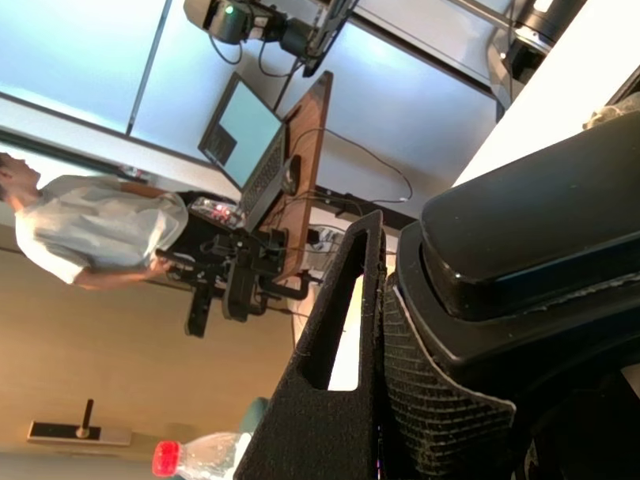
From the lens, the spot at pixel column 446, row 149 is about 1.97 m away.
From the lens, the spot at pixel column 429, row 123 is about 1.88 m away.
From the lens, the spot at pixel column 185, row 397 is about 2.59 m away.
